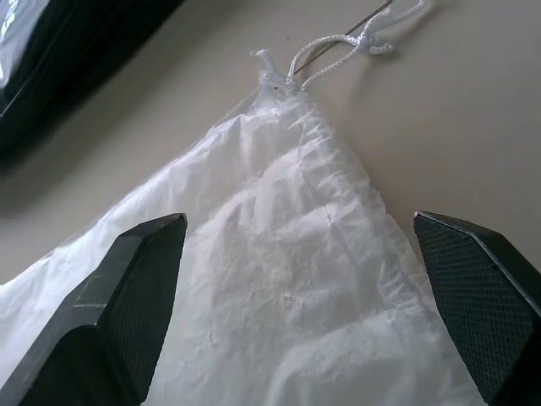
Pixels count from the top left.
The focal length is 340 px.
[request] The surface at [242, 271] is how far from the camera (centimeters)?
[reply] 15.2 cm
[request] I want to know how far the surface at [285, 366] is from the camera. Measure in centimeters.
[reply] 13.3 cm
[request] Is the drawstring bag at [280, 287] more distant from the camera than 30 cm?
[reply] no
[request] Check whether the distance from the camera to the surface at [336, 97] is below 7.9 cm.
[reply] no
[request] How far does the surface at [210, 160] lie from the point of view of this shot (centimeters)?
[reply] 18.2 cm
